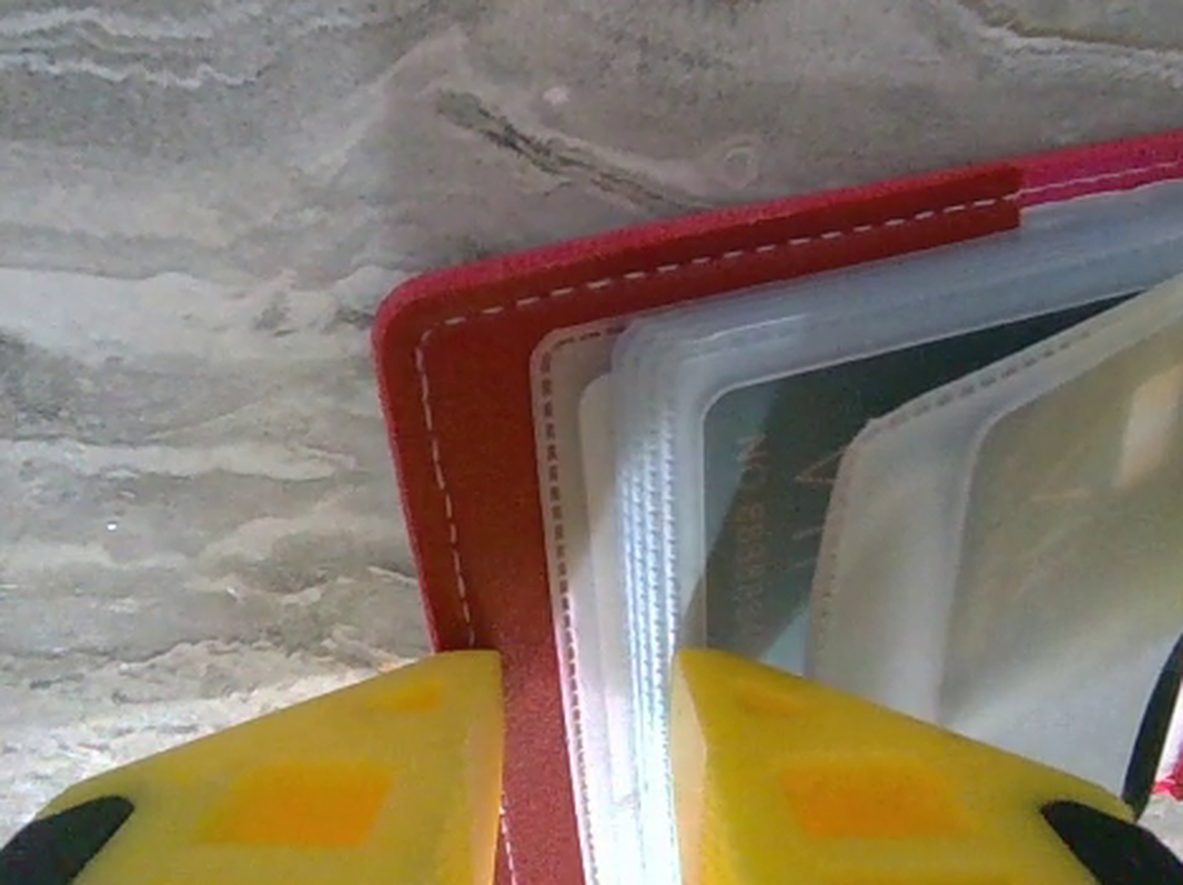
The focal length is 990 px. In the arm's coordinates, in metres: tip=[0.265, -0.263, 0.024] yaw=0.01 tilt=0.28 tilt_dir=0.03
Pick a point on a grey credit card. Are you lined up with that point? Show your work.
Grey credit card: pixel (775, 437)
Where the gripper would land: (576, 677)
Gap right in the image ≈ 0.016 m
Gap up in the image ≈ 0.028 m
Image right, in the arm's axes = (cos(yaw), sin(yaw)) = (cos(0.01), sin(0.01)) = (1.000, 0.010)
Image up, in the arm's axes = (-sin(yaw), cos(yaw)) = (-0.010, 1.000)
Move = gap right × image right + gap up × image up = 0.016 × (1.000, 0.010) + 0.028 × (-0.010, 1.000) = (0.016, 0.028) m
Target = tip + move = (0.265, -0.263) + (0.016, 0.028) = (0.281, -0.235) m
Length of the move = √(0.016² + 0.028²) = 0.032 m
Lined up (within 0.02 m)? 0.032 ≥ 0.02, so no
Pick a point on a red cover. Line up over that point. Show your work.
Red cover: pixel (462, 331)
Where the gripper would land: (576, 677)
Gap right in the image ≈ -0.009 m
Gap up in the image ≈ 0.038 m
Image right, in the arm's axes = (cos(yaw), sin(yaw)) = (cos(0.01), sin(0.01)) = (1.000, 0.010)
Image up, in the arm's axes = (-sin(yaw), cos(yaw)) = (-0.010, 1.000)
Move = gap right × image right + gap up × image up = -0.009 × (1.000, 0.010) + 0.038 × (-0.010, 1.000) = (-0.009, 0.038) m
Target = tip + move = (0.265, -0.263) + (-0.009, 0.038) = (0.256, -0.225) m
Length of the move = √((-0.009)² + 0.038²) = 0.039 m
Lined up already (within 0.02 m)? 0.039 ≥ 0.02, so no
